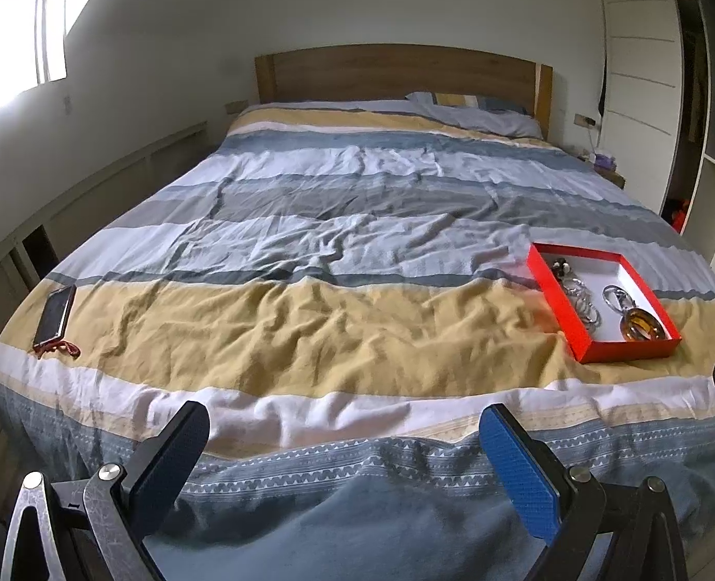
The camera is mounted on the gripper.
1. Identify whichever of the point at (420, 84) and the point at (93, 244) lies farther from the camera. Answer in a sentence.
I'd go with the point at (420, 84).
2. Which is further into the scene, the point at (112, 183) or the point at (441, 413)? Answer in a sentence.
The farther one is the point at (112, 183).
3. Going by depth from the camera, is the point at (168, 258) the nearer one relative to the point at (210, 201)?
yes
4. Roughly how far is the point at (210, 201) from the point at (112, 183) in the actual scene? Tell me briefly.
Estimated: 39.6 inches.
